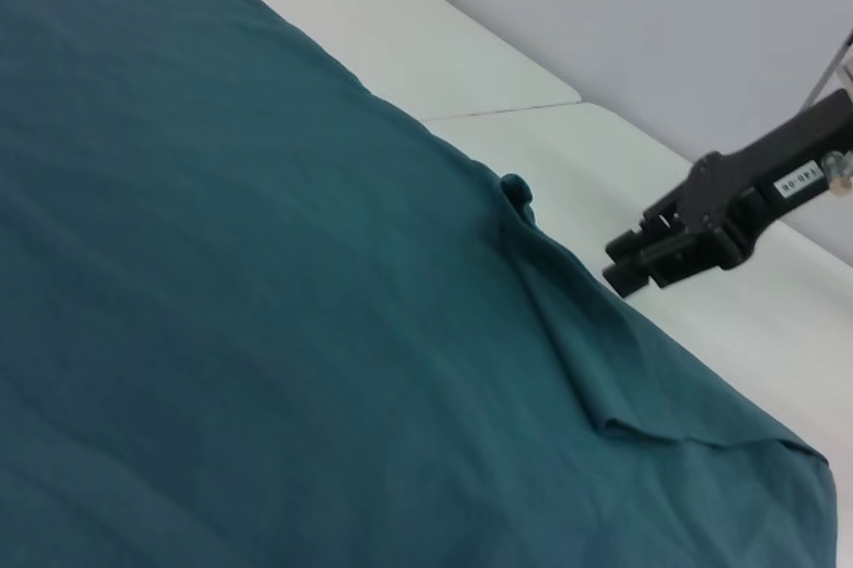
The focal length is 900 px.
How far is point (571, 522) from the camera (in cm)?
36.9
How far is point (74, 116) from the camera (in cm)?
47.2
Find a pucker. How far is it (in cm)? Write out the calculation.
Location: (515, 187)
Edges: (506, 173), (535, 220)
Size in the image = √((535 - 506)² + (220 - 173)²) = 55 px
Physical size ≈ 3.9 cm
Distance from the camera = focal length · physical size / size in the image = 900 · 3.9 / 55 = 63.8 cm
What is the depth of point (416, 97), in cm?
70.7
